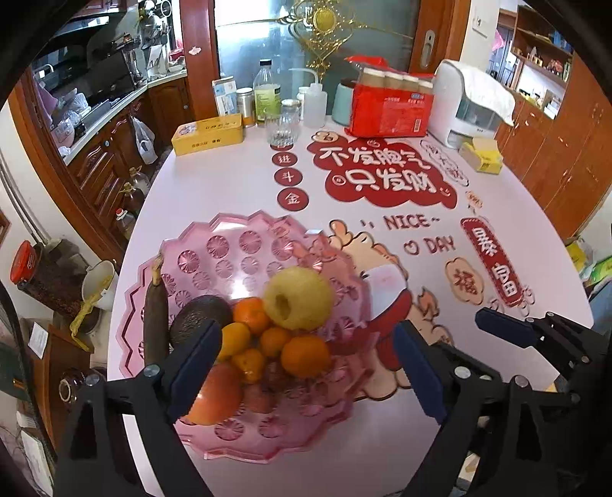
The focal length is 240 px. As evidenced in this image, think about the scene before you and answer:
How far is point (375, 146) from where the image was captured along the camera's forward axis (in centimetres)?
53.9

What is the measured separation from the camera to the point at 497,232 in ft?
1.30

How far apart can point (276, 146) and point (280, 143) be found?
11 mm

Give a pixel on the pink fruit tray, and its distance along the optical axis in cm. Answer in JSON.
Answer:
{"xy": [245, 245], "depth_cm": 29.5}

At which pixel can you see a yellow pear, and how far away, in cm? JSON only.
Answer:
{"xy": [298, 298], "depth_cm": 21.3}

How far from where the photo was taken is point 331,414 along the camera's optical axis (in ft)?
0.55

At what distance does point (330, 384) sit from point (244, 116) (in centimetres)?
65.1

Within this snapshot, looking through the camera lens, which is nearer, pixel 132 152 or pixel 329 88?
pixel 329 88

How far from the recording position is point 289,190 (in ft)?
1.38

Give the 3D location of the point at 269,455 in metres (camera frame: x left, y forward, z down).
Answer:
(0.029, 0.141, 0.161)

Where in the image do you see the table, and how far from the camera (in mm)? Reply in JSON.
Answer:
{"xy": [214, 184], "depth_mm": 429}

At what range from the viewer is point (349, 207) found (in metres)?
0.40

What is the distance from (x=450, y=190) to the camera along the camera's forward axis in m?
0.46

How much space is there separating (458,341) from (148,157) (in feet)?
6.33

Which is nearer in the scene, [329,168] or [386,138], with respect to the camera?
[329,168]

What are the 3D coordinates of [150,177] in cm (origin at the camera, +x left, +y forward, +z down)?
(119.9, 146.9, -63.4)

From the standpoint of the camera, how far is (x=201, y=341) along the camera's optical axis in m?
0.09

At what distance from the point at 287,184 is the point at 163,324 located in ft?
1.08

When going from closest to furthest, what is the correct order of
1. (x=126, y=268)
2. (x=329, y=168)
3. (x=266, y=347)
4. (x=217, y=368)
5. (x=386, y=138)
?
(x=217, y=368)
(x=266, y=347)
(x=126, y=268)
(x=329, y=168)
(x=386, y=138)

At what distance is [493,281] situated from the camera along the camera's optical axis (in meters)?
0.33
